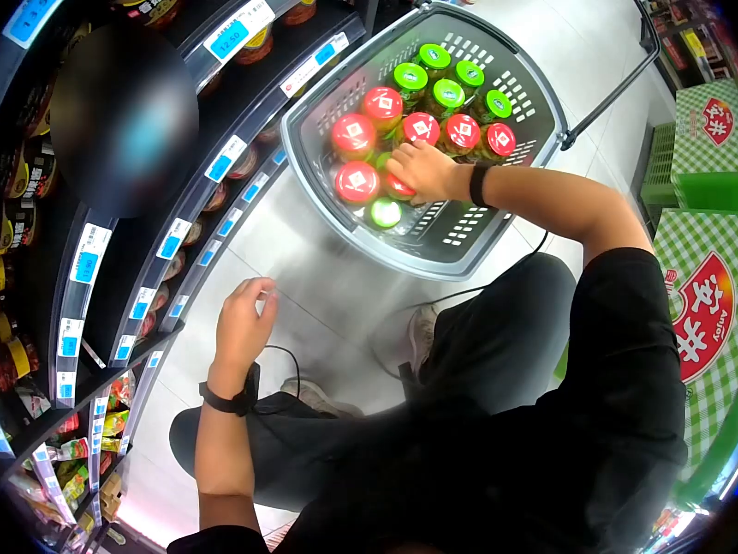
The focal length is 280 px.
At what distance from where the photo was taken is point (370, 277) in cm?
80.5

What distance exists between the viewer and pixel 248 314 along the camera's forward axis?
1.117 ft

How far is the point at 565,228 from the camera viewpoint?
0.25 meters

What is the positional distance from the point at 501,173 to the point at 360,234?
0.21 metres

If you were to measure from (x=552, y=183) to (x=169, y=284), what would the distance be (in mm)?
812

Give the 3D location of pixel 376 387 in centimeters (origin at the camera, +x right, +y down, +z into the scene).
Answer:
(2.3, 35.1, 85.4)

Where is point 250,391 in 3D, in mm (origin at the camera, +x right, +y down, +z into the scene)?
(-171, 168, 363)

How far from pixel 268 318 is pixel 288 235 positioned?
421 mm

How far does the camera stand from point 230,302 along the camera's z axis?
0.35 metres

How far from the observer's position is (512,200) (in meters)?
0.32

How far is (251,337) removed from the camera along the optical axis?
33.6 cm

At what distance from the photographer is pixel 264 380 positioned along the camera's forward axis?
802mm

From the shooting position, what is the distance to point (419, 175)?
1.386 feet

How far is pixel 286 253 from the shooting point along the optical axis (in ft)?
2.46

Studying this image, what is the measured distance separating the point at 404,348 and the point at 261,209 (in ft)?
1.91

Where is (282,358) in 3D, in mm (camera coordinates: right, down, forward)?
(-257, 245, 788)

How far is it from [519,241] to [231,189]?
33.91 inches

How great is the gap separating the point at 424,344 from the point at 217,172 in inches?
25.97
